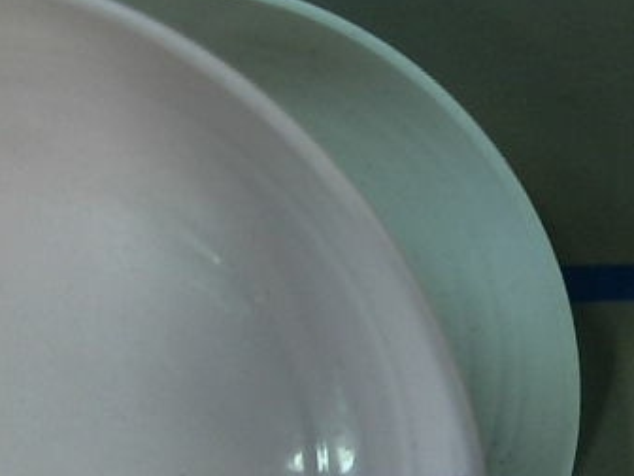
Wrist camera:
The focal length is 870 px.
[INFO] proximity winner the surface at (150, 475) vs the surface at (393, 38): surface at (150, 475)
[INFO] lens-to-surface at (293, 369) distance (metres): 0.167
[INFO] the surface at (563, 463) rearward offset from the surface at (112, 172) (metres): 0.043
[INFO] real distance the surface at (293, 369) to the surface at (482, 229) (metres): 0.065
